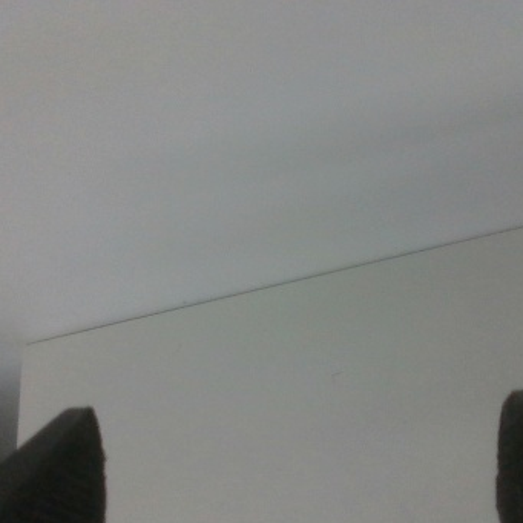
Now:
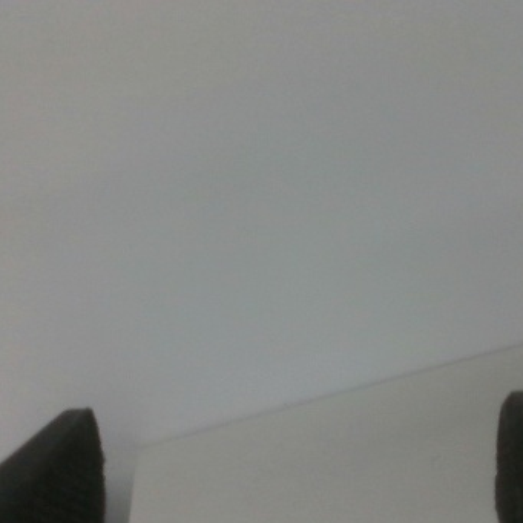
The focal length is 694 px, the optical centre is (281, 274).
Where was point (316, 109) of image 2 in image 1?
[239, 22]
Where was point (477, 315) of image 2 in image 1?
[394, 239]
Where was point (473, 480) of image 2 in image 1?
[376, 419]
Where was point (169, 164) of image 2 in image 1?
[56, 77]
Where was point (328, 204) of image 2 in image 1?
[247, 128]
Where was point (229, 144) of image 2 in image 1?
[131, 57]
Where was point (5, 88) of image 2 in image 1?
out of view
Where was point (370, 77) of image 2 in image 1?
out of view
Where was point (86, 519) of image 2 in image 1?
on the gripper
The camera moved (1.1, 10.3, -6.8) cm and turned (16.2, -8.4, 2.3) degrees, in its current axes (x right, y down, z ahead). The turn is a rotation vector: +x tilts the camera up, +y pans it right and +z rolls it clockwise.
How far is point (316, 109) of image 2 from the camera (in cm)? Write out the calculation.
Match in image 1: (239, 22)
Lens distortion: small
Without the rotation = (239, 22) rotated by (-16.2, 8.4, -2.3) degrees = (335, 228)
Parallax in y = 228 − 109 = 119 px
Pixels from centre = 228 − 274 = -46 px
Depth = (focal length × move down − pixels from centre × move ahead) ÷ parallax = (694 × 10.3 − (-46) × (-6.8)) ÷ 119 = (7148.2 − 312.8) ÷ 119 = 6835.4 ÷ 119 = 57.4 cm
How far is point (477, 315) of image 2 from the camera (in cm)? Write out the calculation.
Match in image 1: (394, 239)
Lens distortion: small
Without the rotation = (394, 239) rotated by (-16.2, 8.4, -2.3) degrees = (509, 434)
Parallax in y = 434 − 315 = 119 px
Pixels from centre = 434 − 274 = 160 px
Depth = (focal length × move down − pixels from centre × move ahead) ÷ parallax = (694 × 10.3 − 160 × (-6.8)) ÷ 119 = (7148.2 − (-1088)) ÷ 119 = 8236.2 ÷ 119 = 69.2 cm
